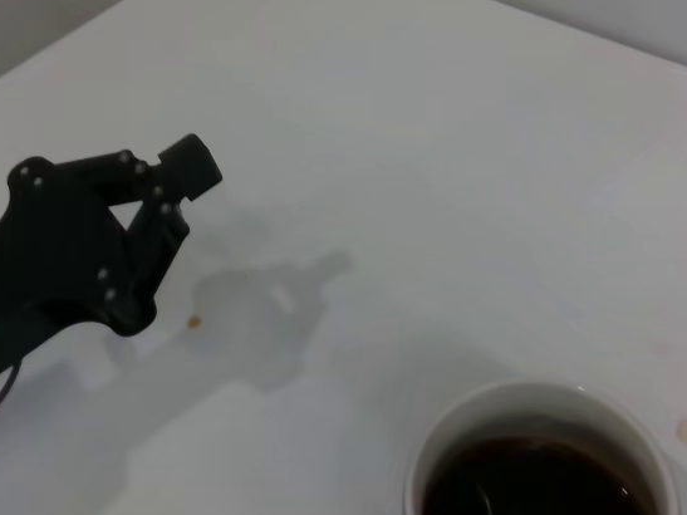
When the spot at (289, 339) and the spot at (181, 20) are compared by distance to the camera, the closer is the spot at (289, 339).
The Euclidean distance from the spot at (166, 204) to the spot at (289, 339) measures 11.9 centimeters.
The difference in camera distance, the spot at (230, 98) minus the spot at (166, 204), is 23.7 centimeters.
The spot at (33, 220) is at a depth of 28.7 centimeters.
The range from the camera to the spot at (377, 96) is 49.4 centimeters.
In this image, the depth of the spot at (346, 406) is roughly 35.1 centimeters.
